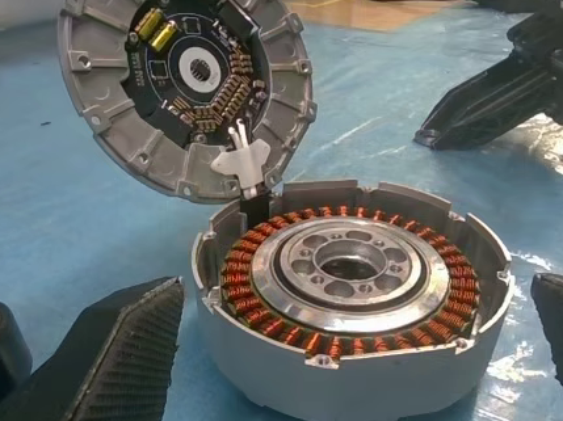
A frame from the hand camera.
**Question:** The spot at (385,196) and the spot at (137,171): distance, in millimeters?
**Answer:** about 86 millimeters

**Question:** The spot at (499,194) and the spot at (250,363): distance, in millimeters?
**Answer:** about 189 millimeters

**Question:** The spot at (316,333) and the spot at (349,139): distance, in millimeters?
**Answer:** about 210 millimeters

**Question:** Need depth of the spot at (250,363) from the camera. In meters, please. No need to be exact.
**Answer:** about 0.13 meters

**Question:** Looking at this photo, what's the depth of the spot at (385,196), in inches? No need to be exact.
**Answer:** about 7 inches

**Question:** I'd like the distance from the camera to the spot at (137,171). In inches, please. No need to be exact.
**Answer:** about 6 inches

